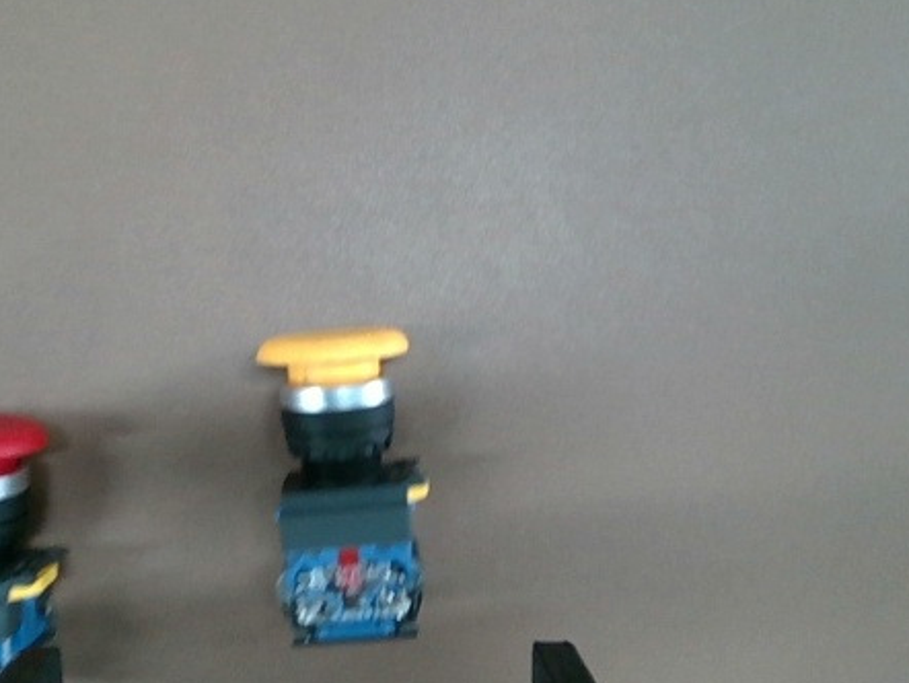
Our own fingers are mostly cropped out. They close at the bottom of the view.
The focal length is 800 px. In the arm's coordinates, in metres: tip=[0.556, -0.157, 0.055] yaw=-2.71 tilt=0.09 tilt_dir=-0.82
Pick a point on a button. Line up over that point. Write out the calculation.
Button: pixel (342, 490)
Spot straight below the gripper: (310, 598)
Gap right in the image ≈ 0.009 m
Gap up in the image ≈ 0.027 m
Image right, in the arm's axes = (cos(yaw), sin(yaw)) = (cos(-2.71), sin(-2.71)) = (-0.908, -0.418)
Image up, in the arm's axes = (-sin(yaw), cos(yaw)) = (0.418, -0.908)
Move = gap right · image right + gap up · image up = 0.009 · (-0.908, -0.418) + 0.027 · (0.418, -0.908) = (0.003, -0.028) m
Goal = tip + move = (0.556, -0.157) + (0.003, -0.028) = (0.559, -0.185) m
Distance to move = √(0.003² + (-0.028)²) = 0.028 m
Already lined up (within 0.02 m)? 0.028 ≥ 0.02, so no
